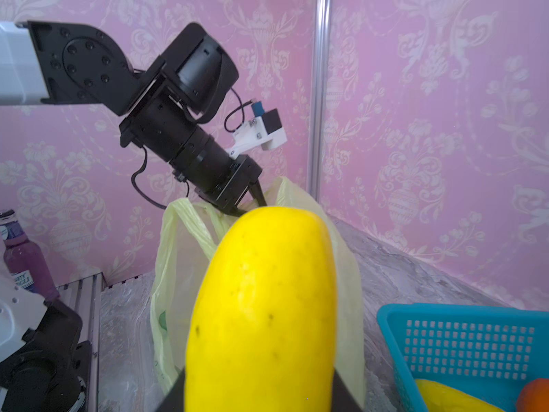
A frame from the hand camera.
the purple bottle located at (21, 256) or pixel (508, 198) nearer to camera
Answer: the purple bottle located at (21, 256)
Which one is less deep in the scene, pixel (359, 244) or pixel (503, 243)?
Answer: pixel (503, 243)
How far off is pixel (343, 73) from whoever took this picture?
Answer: about 0.717 m
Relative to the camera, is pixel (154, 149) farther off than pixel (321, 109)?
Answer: no
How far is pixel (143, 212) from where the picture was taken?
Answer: about 0.595 m
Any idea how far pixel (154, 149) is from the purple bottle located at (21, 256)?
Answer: about 0.423 m
